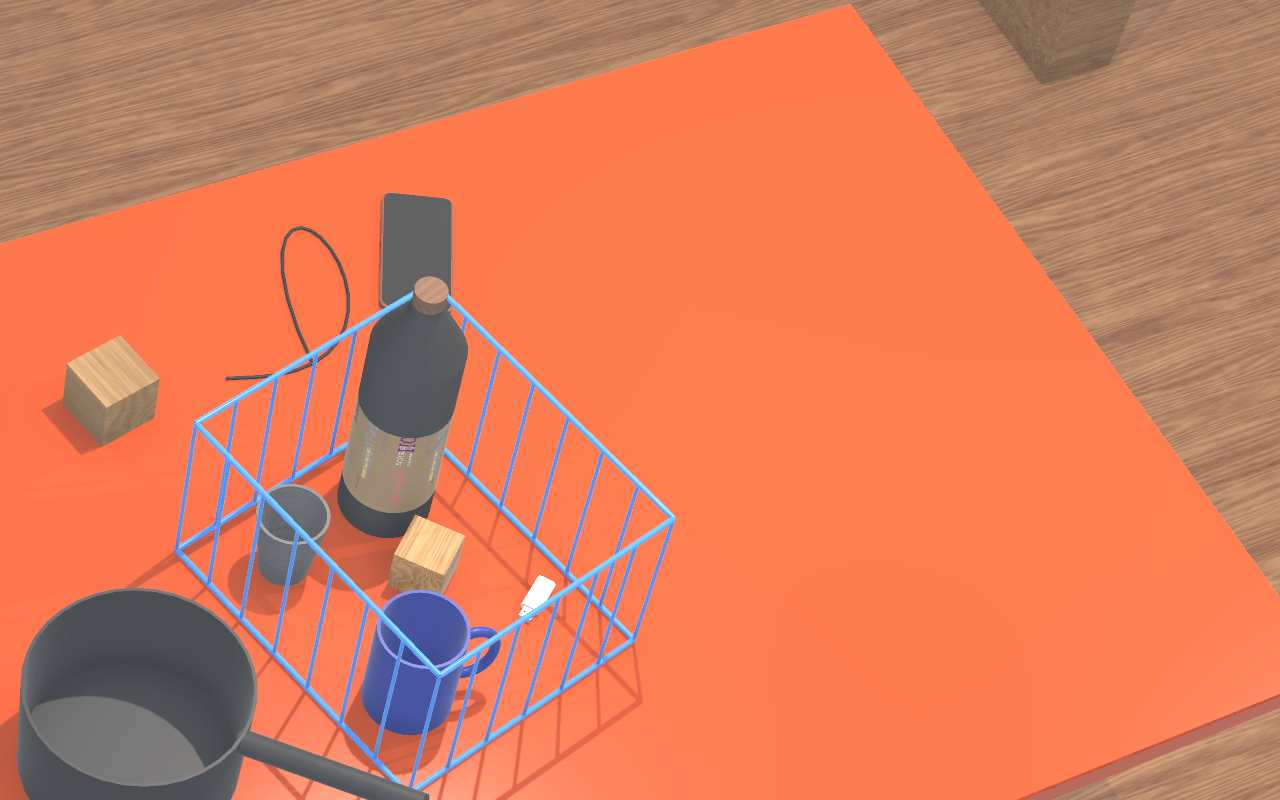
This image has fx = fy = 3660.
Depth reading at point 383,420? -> 10.7 ft
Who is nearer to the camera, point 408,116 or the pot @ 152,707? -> the pot @ 152,707
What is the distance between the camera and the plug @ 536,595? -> 11.0 ft
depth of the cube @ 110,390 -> 11.0 ft
